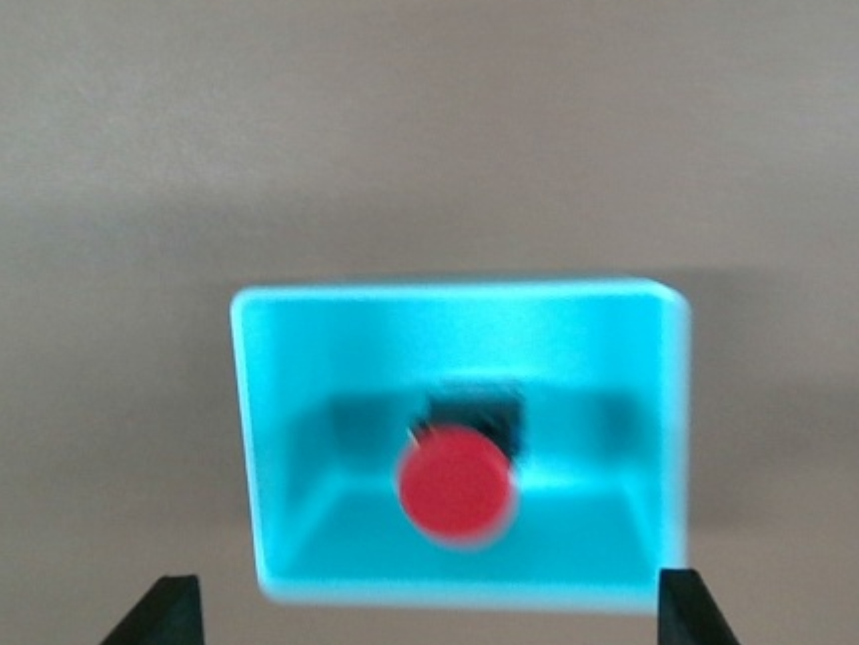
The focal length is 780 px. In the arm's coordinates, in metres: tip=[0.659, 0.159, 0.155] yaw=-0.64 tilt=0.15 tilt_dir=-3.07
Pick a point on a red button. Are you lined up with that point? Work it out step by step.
Red button: pixel (458, 484)
Going straight down, the gripper lands at: (480, 448)
Gap right in the image ≈ -0.006 m
Gap up in the image ≈ -0.012 m
Image right, in the arm's axes = (cos(yaw), sin(yaw)) = (cos(-0.64), sin(-0.64)) = (0.802, -0.597)
Image up, in the arm's axes = (-sin(yaw), cos(yaw)) = (0.597, 0.802)
Move = gap right × image right + gap up × image up = -0.006 × (0.802, -0.597) + (-0.012) × (0.597, 0.802) = (-0.012, -0.006) m
New position = tip + move = (0.659, 0.159) + (-0.012, -0.006) = (0.647, 0.153) m
Length of the move = √((-0.012)² + (-0.006)²) = 0.013 m
Lined up (within 0.02 m)? 0.013 < 0.02, so yes
